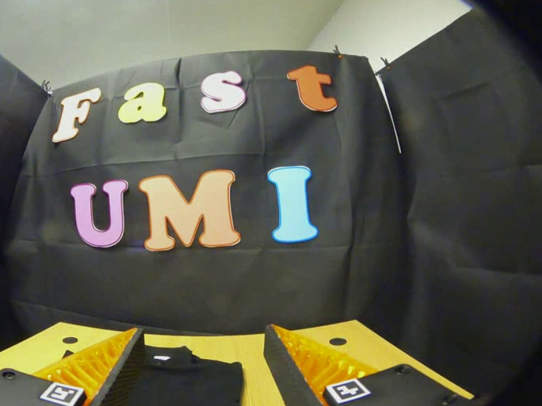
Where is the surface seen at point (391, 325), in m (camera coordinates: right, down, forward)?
(0.561, 0.546, 0.909)

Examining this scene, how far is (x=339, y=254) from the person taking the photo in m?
0.926

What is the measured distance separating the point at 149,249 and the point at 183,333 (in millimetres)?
401

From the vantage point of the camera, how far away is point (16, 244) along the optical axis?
762mm

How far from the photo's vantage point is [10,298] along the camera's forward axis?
70.1 cm

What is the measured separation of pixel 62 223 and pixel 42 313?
532mm

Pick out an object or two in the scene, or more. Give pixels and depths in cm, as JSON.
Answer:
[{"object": "garment", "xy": [185, 394], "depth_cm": 37.3}]

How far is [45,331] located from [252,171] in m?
1.032

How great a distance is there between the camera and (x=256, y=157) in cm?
97.0

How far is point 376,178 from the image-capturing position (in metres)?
0.987

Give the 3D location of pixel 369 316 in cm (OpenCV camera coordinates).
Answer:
(42.7, 47.9, 89.7)

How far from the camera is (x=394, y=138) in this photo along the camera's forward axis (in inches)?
40.54

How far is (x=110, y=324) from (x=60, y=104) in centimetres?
127.2

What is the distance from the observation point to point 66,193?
848 mm

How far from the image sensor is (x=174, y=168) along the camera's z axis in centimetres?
93.7

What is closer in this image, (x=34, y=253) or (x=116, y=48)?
(x=34, y=253)

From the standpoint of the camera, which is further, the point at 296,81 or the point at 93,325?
the point at 296,81
